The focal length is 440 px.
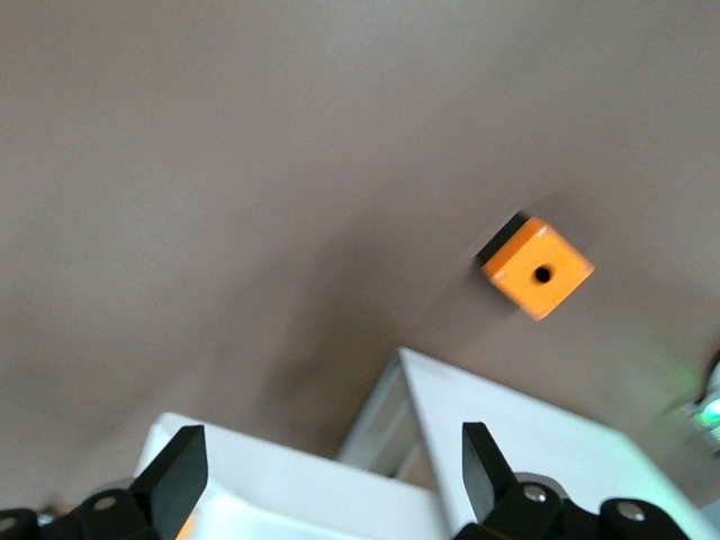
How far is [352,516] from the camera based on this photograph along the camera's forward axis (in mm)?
281

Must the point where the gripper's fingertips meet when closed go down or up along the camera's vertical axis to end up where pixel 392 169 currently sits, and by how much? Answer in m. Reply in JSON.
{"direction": "up", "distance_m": 0.166}

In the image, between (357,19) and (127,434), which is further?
(127,434)

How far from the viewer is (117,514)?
9.9 centimetres

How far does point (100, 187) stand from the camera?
1.460 feet

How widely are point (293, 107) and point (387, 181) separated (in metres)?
0.120

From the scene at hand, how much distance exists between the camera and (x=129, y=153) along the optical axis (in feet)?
1.424

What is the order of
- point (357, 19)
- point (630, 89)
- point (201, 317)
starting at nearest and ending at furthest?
point (357, 19) → point (630, 89) → point (201, 317)

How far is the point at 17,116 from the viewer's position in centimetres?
41.6

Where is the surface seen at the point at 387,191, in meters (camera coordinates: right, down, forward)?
(0.026, -0.085, 0.462)

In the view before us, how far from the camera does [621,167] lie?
464 millimetres

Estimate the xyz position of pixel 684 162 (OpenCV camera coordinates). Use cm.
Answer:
(34.7, -11.8, 46.5)

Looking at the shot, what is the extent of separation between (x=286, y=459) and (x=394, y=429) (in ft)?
0.611

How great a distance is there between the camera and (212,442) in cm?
28.8

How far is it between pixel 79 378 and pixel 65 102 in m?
0.323

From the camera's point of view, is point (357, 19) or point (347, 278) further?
point (347, 278)

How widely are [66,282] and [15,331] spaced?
0.096 metres

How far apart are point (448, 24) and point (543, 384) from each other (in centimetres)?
44.4

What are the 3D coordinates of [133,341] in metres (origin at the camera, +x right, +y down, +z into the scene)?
(-0.273, 0.083, 0.515)

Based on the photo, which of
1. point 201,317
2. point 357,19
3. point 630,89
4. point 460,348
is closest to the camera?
point 357,19

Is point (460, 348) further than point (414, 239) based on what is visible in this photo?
Yes

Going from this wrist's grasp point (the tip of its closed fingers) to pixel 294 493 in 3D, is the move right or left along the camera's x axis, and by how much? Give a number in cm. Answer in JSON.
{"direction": "left", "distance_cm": 3.3}

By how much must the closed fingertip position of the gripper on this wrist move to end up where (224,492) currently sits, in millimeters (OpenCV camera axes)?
(-72, 72, 94)

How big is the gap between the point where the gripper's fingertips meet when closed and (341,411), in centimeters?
42.4

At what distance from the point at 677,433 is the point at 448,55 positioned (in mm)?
606

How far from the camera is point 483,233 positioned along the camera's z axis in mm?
485

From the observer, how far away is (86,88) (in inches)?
16.14
